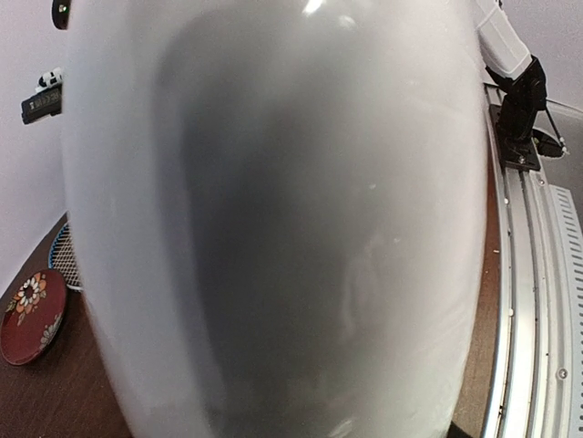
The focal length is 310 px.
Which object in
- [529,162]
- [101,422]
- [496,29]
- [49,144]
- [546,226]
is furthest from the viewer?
[49,144]

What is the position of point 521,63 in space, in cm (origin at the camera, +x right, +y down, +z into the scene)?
(29.8, -22.0, 29.5)

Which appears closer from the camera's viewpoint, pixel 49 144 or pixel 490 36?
pixel 490 36

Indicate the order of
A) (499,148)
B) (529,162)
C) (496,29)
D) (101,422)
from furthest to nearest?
(499,148), (529,162), (496,29), (101,422)

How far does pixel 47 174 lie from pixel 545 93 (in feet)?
2.835

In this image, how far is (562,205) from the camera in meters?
0.317

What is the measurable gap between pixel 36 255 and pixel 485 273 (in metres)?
0.686

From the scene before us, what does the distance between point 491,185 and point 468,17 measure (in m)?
0.222

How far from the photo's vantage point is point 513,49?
0.284m

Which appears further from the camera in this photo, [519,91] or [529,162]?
[529,162]

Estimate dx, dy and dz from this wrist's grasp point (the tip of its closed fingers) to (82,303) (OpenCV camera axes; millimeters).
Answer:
(-292, 48, 241)

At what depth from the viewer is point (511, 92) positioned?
34.6cm

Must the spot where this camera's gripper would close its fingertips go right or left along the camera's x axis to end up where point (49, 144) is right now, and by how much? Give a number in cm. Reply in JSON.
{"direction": "left", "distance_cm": 48.3}

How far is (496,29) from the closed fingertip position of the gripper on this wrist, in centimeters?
41.8

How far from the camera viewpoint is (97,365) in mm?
273

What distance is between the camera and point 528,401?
189 mm

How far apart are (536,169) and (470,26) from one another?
23.4cm

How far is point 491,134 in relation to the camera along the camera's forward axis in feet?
1.431

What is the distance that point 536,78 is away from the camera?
305 mm

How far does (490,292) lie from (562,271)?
0.349 ft

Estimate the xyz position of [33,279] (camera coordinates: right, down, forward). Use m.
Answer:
(-0.419, 0.081, 0.353)

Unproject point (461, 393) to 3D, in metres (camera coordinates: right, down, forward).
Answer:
(0.140, 0.142, 0.213)

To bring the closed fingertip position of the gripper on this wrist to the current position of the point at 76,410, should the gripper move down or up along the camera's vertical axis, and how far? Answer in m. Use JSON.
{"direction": "down", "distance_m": 0.148}

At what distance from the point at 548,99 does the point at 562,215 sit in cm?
41.7

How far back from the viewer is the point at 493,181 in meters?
0.369

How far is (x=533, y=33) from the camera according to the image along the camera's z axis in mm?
430

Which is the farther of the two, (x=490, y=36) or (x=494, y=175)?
(x=494, y=175)
